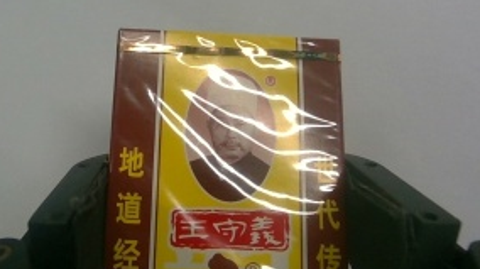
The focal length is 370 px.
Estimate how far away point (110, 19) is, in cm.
17.8
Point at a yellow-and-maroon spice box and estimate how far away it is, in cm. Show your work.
Pixel: (227, 249)
Opposite edges: (109, 195), (342, 195)
Span in the image = 342 - 109 = 233 px
Actual span ≈ 5.4 cm
Distance from the camera = focal length * actual span / span in the image = 370 * 5.4 / 233 = 8.6 cm
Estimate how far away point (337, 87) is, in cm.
9.0
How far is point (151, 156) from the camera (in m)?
0.086
